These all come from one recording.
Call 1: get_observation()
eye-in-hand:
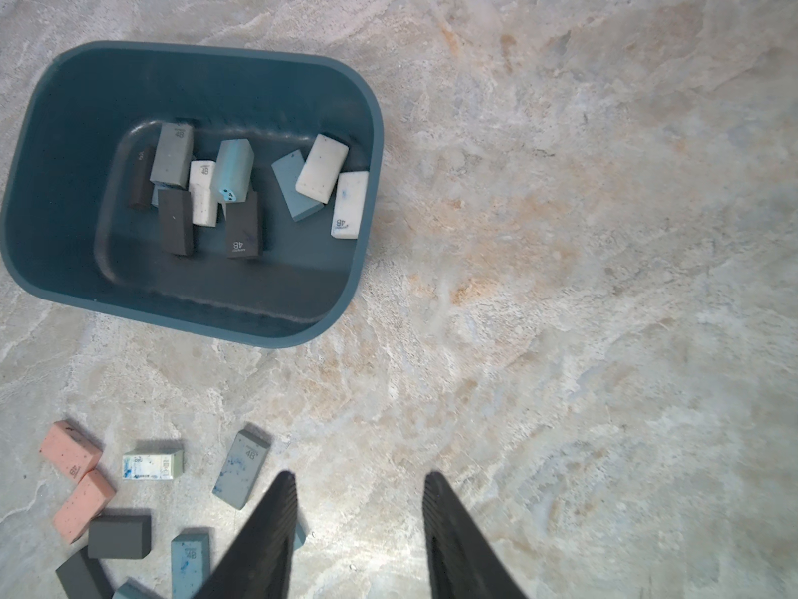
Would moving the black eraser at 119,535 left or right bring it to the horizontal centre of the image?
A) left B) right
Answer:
B)
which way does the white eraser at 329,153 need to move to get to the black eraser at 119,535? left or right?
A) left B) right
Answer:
A)
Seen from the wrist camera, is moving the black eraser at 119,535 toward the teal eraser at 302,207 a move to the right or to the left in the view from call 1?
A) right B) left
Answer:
A)
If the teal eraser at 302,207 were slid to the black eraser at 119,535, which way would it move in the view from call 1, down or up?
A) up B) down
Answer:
B)
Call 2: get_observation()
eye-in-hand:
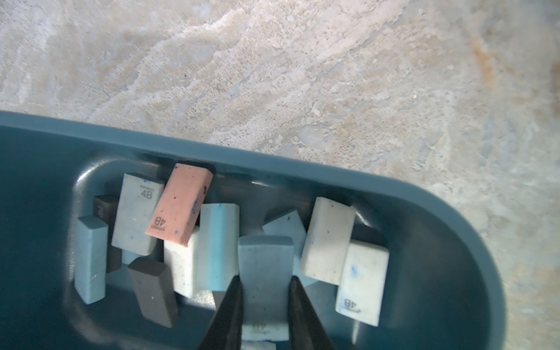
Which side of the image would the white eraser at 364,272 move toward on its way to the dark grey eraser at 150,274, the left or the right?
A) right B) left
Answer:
B)
